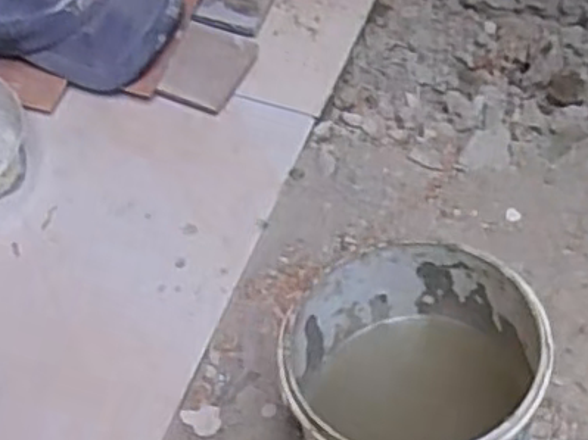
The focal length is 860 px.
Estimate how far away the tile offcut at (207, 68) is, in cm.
92.3
